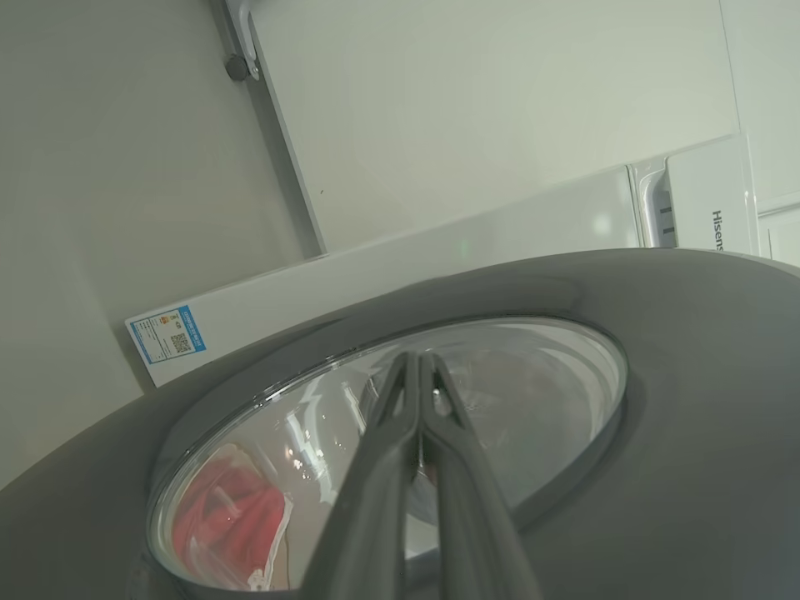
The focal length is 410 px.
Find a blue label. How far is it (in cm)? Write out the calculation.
Pixel: (166, 333)
Endpoints: (160, 313), (173, 357)
Span in pixels = sqrt((173 - 160)^2 + (357 - 313)^2) = 46 px
Real span ≈ 6.4 cm
Distance from the camera = focal length * real span / span in pixels = 410 * 6.4 / 46 = 57.0 cm
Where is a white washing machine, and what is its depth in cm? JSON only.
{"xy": [462, 242], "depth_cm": 45.5}
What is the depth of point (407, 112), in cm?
97.3
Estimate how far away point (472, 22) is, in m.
0.888
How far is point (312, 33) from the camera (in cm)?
95.5
